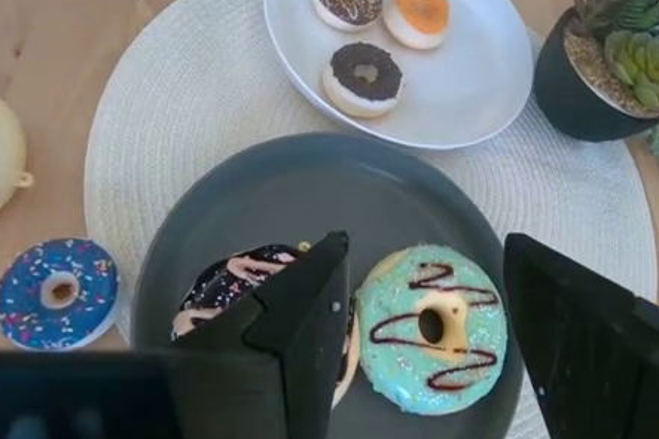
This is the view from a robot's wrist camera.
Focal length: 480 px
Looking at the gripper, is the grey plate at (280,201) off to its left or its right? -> left
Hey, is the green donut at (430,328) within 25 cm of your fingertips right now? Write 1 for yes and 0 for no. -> 1
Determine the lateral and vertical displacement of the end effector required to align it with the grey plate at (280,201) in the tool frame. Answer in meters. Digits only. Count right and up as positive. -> (-0.07, -0.04)
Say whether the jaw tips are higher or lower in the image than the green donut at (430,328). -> higher
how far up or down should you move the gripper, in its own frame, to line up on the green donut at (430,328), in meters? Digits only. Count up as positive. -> -0.10
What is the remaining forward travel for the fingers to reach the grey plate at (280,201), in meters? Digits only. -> 0.15
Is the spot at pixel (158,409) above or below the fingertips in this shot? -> below
